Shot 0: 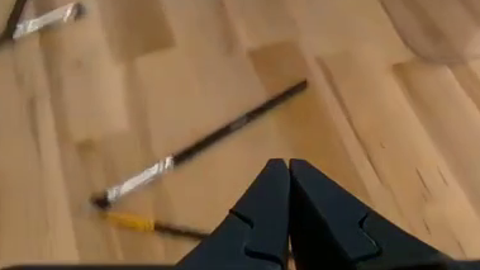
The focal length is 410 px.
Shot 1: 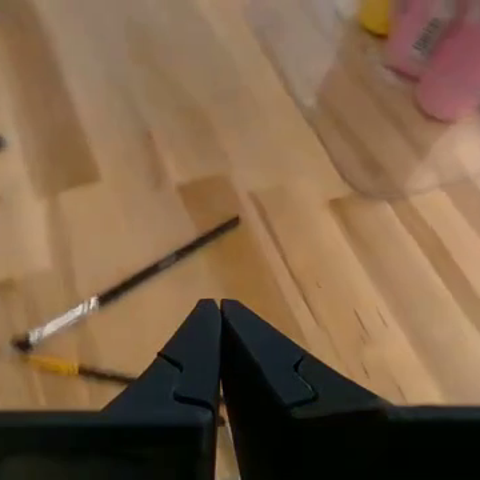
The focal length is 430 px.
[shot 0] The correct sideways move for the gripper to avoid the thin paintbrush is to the right.
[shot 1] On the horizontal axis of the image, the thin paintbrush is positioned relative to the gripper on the left.
